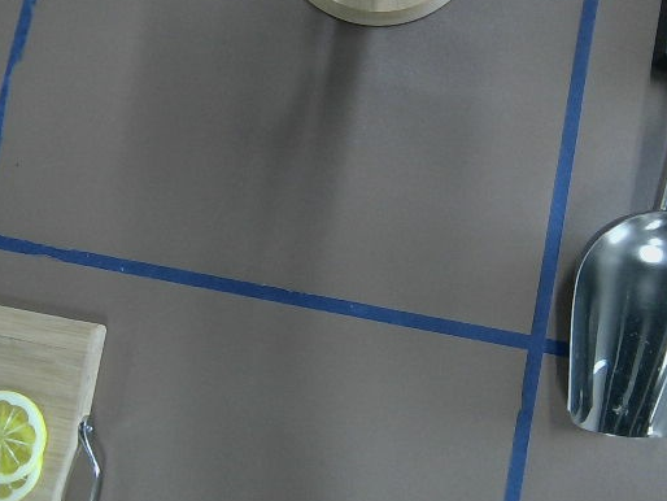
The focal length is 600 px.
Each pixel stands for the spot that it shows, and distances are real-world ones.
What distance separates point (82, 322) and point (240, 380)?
11.4cm

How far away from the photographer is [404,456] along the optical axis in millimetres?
404

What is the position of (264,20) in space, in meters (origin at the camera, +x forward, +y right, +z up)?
(0.428, -0.050, 0.166)

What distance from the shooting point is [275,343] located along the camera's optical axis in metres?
0.41

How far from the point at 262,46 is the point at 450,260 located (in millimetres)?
202

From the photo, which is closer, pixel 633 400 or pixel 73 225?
pixel 633 400

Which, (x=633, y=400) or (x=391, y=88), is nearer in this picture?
(x=633, y=400)

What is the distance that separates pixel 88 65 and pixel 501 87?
296 millimetres

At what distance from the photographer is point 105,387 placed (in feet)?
1.34

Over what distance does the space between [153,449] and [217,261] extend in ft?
0.44

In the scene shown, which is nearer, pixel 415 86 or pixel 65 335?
pixel 65 335

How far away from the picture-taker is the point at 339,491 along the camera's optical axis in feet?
1.32

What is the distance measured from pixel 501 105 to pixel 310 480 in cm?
28.8

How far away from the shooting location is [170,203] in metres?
0.42

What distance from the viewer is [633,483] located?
0.40 metres

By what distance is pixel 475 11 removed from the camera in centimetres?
42.8

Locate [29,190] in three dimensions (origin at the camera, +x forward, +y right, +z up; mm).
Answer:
(419, -218, 43)

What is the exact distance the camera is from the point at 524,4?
42.8 centimetres

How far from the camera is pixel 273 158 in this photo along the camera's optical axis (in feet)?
1.38

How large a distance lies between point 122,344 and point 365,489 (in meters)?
0.19

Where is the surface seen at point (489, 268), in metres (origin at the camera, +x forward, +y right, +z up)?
(0.414, 0.106, -0.012)
